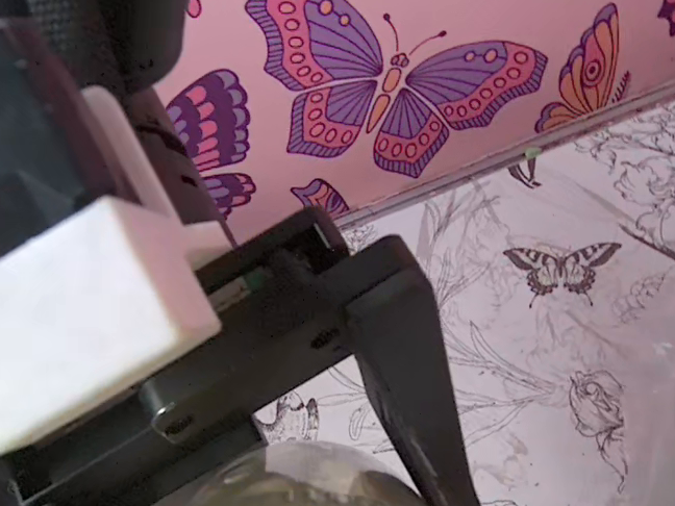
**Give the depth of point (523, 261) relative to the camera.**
The camera sees point (523, 261) at a depth of 606 mm.

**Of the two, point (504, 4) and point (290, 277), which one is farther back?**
Of the pair point (504, 4) and point (290, 277), the one farther out is point (504, 4).

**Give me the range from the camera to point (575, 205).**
From where the picture was taken, point (575, 205) is about 632 mm away.

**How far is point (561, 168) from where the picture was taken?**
In this image, the depth of point (561, 168) is roughly 673 mm.

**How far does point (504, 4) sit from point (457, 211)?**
Measured in 3D, the distance from point (457, 211) to point (504, 4) is 180 mm.

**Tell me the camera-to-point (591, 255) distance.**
The estimated depth of point (591, 255) from the camera is 589 mm.

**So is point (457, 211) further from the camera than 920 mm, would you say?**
No

